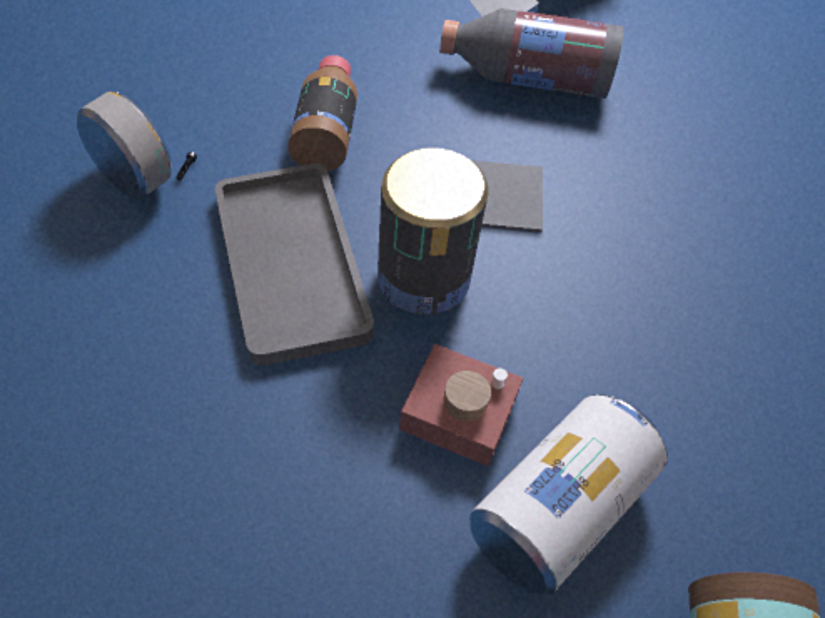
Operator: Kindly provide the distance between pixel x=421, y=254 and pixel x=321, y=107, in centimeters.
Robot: 19.6 centimeters
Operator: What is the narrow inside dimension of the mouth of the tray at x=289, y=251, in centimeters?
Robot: 8.4 centimeters
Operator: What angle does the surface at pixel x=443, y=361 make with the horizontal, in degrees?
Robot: 0 deg
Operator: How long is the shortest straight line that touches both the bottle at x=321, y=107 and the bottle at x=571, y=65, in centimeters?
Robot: 8.7 centimeters
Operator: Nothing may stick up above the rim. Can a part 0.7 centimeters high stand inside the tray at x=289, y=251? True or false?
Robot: True
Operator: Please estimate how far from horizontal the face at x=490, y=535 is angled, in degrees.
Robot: 90 deg
